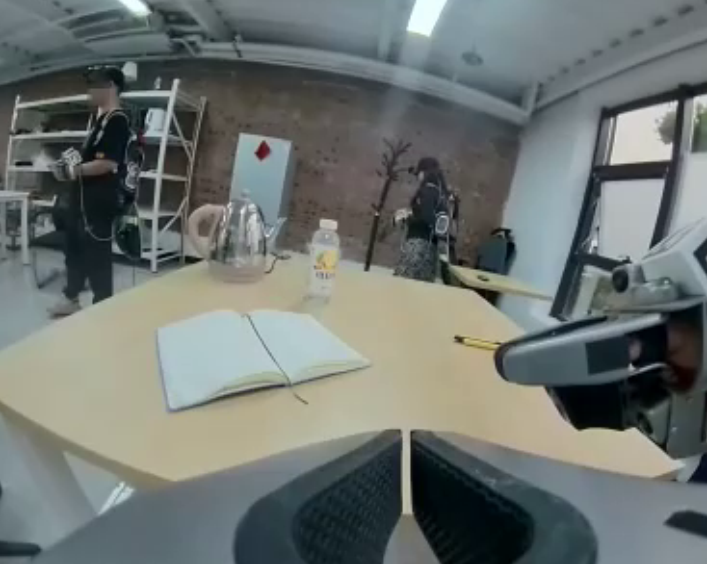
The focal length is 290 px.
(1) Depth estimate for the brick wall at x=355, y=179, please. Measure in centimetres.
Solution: 331.5 cm.
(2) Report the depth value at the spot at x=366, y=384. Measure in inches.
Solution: 15.7 in.
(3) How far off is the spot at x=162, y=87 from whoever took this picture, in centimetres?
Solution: 305.4 cm.
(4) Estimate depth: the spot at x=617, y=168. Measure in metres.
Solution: 1.869 m.
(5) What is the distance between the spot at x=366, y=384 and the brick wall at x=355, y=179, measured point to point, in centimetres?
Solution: 320.8 cm.
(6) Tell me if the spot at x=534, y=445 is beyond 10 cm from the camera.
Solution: Yep.
